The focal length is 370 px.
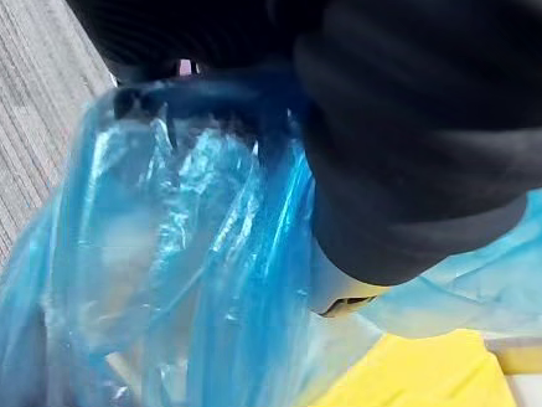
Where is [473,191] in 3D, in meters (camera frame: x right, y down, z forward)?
(0.034, -0.002, 0.060)

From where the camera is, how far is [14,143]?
0.596 metres

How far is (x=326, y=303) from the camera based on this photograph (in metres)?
0.103

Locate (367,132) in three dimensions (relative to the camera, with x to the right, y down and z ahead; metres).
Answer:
(0.016, -0.011, 0.060)

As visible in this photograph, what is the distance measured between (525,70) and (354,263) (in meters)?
0.050

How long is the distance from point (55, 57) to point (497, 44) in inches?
29.34

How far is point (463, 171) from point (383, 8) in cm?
2.6

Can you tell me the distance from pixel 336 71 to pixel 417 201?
0.085 ft

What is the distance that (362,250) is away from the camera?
81 mm

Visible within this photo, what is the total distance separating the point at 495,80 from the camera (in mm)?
47

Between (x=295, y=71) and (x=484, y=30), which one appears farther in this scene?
(x=295, y=71)

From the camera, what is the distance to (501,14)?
0.140ft

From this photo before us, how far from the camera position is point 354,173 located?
0.068 meters

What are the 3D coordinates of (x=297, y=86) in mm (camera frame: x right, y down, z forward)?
(6, -25, 85)

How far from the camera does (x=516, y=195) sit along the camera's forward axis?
0.201ft

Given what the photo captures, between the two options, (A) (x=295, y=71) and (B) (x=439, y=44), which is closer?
(B) (x=439, y=44)

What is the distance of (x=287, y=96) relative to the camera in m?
0.087

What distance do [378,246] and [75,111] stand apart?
0.676m

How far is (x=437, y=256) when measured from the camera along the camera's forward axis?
0.251 ft

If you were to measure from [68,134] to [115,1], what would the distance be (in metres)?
0.631
